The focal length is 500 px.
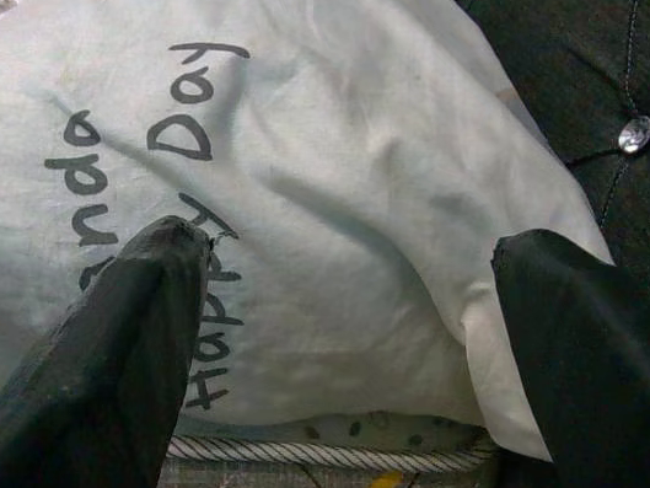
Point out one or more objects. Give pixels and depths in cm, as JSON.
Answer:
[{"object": "pillow", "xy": [315, 153], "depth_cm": 18.7}]

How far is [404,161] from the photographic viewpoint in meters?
0.190

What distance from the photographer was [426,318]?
0.201 meters

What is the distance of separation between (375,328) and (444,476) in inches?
4.75

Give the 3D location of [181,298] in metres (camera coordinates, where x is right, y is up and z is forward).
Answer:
(-0.024, -0.009, 0.084)

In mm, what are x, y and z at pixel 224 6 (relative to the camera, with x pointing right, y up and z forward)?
(-46, 108, 223)

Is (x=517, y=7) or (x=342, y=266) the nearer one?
(x=342, y=266)

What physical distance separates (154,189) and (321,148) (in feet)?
0.207

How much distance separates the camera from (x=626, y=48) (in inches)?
10.42

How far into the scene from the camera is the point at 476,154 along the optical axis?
19.9 centimetres

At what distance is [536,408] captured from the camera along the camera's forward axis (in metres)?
0.087

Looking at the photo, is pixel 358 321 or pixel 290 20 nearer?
pixel 358 321

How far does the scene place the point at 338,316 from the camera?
196mm

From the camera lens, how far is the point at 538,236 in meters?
0.092

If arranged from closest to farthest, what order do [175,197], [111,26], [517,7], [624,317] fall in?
[624,317] → [175,197] → [111,26] → [517,7]

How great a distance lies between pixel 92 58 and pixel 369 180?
123 millimetres

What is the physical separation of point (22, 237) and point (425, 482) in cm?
22.4

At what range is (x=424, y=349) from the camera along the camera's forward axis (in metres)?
0.207
